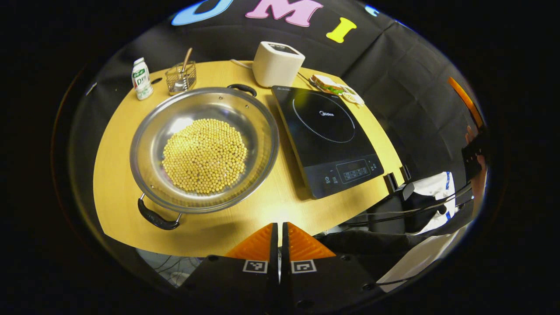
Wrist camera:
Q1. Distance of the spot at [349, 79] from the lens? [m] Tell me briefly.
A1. 0.899 m from the camera.

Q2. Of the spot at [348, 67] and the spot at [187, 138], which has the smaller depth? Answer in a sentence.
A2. The spot at [187, 138] is closest.

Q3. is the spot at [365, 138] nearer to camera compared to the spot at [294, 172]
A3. No

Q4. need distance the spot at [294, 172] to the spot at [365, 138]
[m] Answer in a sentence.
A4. The distance is about 0.245 m.

